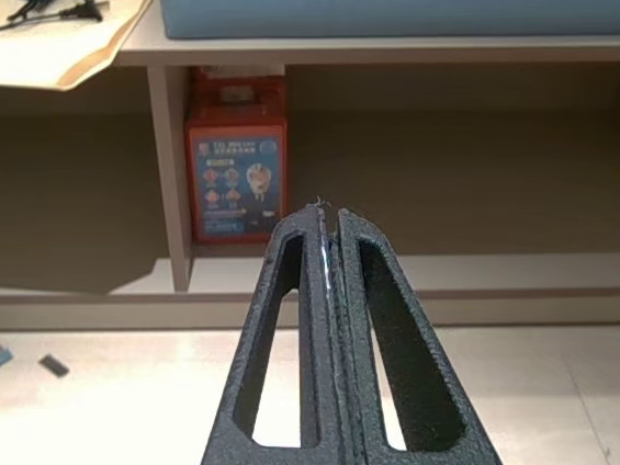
<question>How far into the scene is the shoe shelf at [169, 181], counting from the camera?</question>
<answer>The camera is 0.858 m from the shoe shelf at [169, 181].</answer>
<question>Depth to the spot at pixel [326, 144], please.</question>
<answer>The spot at pixel [326, 144] sits about 1.271 m away.</answer>
<question>Need depth of the spot at pixel [510, 191] from the camera.</question>
<answer>Close to 1.175 m.</answer>
<question>Compute the norm of the vector from the spot at pixel [548, 390] to the shoe shelf at [169, 181].</question>
<answer>Best guess: 0.565 m.</answer>
